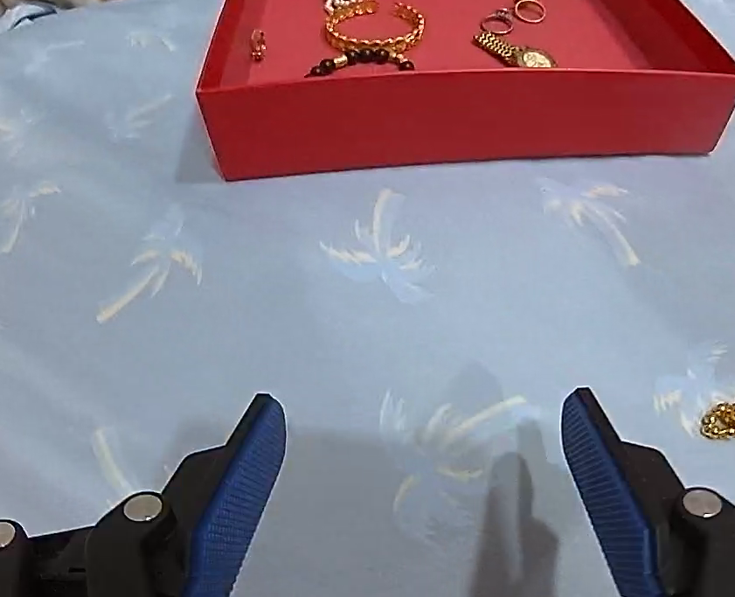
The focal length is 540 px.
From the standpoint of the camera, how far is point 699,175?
0.709 feet

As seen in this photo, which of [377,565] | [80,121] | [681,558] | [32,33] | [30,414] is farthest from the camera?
[32,33]

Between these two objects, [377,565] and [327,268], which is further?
[327,268]

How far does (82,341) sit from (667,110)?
0.25 meters

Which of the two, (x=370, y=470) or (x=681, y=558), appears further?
(x=370, y=470)

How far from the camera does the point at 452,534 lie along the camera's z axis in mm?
128

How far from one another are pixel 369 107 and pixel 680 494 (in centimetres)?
17.1

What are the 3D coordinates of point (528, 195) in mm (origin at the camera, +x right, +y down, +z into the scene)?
(66, -42, 211)

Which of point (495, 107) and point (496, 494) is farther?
point (495, 107)

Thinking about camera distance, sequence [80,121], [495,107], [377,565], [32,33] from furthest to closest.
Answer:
[32,33] → [80,121] → [495,107] → [377,565]

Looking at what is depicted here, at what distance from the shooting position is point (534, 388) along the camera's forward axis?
6.07 inches

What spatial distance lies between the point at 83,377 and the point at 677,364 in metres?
0.20

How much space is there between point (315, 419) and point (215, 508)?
0.07 m

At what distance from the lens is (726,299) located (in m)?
0.17

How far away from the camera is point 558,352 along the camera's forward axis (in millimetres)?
162

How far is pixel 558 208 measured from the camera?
205 millimetres

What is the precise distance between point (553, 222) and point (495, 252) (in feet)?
0.10

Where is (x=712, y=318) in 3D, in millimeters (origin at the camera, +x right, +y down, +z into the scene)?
(123, 9, 165)

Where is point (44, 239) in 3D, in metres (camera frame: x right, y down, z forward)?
(-0.143, -0.023, 0.205)

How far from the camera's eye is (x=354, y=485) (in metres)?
0.14

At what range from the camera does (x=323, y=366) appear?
0.16 meters

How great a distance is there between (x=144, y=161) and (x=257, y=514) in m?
0.19

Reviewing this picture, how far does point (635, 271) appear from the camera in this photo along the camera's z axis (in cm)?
18.2
